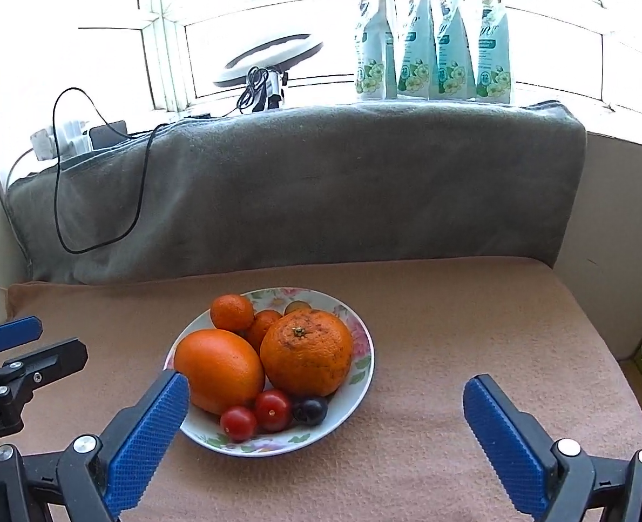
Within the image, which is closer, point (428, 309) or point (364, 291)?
point (428, 309)

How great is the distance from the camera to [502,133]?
0.943 ft

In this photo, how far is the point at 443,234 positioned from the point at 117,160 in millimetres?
393

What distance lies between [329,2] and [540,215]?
3.165 feet

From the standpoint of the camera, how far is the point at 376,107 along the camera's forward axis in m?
0.30

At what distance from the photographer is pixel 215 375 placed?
0.22m

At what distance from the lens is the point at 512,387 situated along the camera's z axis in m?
0.23

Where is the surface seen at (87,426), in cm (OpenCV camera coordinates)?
(-22.8, 15.6, 23.5)

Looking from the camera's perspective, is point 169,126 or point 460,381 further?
point 169,126

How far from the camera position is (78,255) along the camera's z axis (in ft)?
1.37

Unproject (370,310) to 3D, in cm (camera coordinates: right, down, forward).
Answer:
(5.0, 5.0, 33.3)

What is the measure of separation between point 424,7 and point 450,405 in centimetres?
49.7

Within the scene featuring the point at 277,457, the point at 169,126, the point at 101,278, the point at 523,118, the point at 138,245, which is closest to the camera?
the point at 277,457

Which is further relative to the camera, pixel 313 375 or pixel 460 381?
pixel 460 381

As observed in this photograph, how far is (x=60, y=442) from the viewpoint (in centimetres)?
21.4

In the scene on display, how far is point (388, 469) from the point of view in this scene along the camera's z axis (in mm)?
193

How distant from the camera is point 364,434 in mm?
221

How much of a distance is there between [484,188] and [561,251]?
0.16 metres

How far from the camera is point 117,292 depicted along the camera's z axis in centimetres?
41.4

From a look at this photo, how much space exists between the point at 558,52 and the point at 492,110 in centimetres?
104.5

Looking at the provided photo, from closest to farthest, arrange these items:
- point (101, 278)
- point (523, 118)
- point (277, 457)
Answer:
point (277, 457)
point (523, 118)
point (101, 278)

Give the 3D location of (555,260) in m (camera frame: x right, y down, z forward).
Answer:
(0.311, -0.005, 0.362)

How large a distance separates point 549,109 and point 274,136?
0.31 metres
